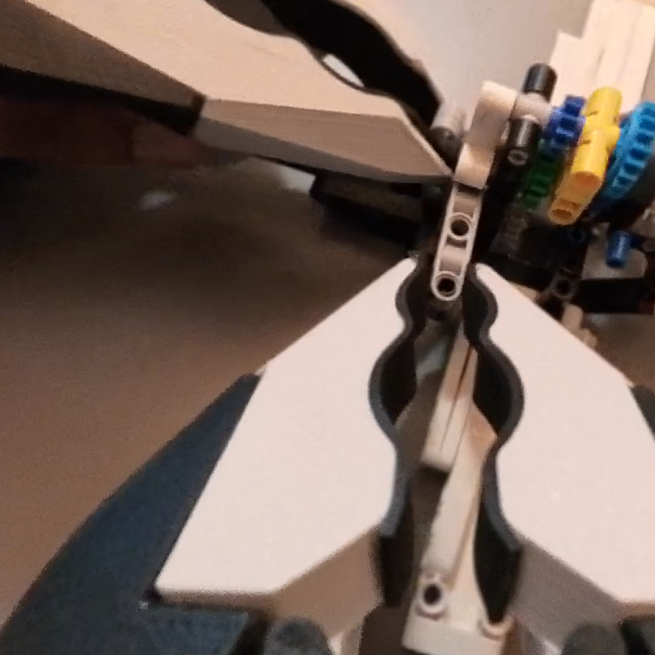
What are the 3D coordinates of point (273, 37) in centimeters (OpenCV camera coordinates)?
(-0.9, -6.0, 12.5)

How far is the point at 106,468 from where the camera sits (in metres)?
0.18

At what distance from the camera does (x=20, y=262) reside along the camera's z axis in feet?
0.67

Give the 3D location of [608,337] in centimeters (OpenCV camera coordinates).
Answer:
(8.6, 0.3, 16.4)

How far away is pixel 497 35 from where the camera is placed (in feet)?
0.66

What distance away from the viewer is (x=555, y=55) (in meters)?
0.19

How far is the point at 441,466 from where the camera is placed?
6.13 inches

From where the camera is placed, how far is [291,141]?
0.421 ft

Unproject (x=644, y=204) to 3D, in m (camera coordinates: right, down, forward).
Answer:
(0.073, -0.028, 0.121)

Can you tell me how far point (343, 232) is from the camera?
18.9 centimetres

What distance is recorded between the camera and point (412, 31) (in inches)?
8.17

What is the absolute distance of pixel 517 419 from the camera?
0.298ft
